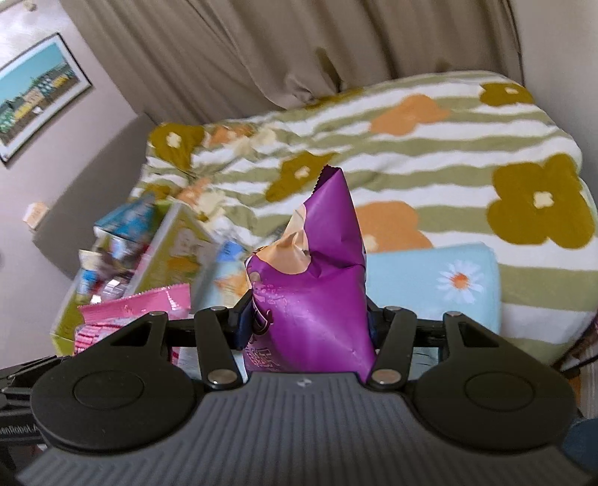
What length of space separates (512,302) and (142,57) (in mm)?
1930

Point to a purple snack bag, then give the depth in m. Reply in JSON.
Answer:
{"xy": [321, 269], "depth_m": 0.113}

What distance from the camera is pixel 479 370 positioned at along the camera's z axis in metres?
0.052

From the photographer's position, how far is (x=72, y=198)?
3.473 ft

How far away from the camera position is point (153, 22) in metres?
1.021

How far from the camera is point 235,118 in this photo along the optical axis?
154.0 cm

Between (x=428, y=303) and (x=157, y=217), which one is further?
(x=157, y=217)

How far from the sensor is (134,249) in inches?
16.27

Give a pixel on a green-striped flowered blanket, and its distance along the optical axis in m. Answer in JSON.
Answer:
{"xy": [411, 150], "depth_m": 0.717}

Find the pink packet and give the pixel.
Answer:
(135,310)

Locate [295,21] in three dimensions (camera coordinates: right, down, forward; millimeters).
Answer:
(-27, -922, 954)

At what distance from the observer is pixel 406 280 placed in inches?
11.74

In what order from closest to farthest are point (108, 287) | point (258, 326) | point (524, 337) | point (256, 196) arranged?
point (258, 326), point (108, 287), point (524, 337), point (256, 196)

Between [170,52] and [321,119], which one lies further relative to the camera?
[170,52]

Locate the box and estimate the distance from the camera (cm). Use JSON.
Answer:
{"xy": [176, 247], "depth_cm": 38.5}

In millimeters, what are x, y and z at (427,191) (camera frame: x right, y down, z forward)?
(296, -98, 609)

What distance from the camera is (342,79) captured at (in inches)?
45.13

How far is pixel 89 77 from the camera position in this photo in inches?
45.34

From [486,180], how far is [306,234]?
61.1 cm

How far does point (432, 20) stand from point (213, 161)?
1.163 meters

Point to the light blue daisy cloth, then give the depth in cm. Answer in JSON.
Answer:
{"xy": [449, 277], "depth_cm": 27.4}

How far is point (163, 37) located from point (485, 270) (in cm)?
170.1
